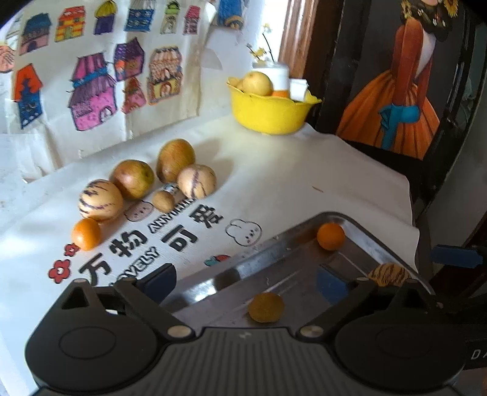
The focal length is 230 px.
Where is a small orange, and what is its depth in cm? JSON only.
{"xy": [87, 233], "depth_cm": 19.1}
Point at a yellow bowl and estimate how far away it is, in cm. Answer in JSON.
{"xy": [266, 114], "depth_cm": 42.4}
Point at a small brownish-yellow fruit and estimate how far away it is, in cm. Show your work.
Position in the image: (163, 199)
Edges: (158, 209), (170, 193)
Span in pixels = √((170 - 158)² + (209 - 193)²) = 20 px
Actual span ≈ 2.4 cm
Depth = focal length × actual span / span in pixels = 230 × 2.4 / 20 = 27.6 cm
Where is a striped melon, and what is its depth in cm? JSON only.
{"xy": [100, 202], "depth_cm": 20.8}
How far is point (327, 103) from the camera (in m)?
0.714
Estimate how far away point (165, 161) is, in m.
0.286
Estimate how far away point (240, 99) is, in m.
0.422
